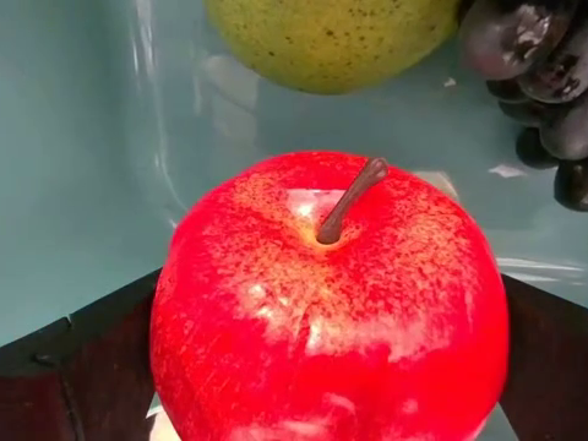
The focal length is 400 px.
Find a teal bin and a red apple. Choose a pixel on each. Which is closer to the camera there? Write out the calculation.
Teal bin: pixel (33, 184), depth ≈ 12.9 cm
Red apple: pixel (330, 300), depth ≈ 7.0 cm
Comparison: 7.0 < 12.9
Closer to the camera: red apple
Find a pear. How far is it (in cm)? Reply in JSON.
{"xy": [326, 36], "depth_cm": 9.0}
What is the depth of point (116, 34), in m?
0.152
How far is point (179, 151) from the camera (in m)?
0.170
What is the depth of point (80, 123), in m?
0.145
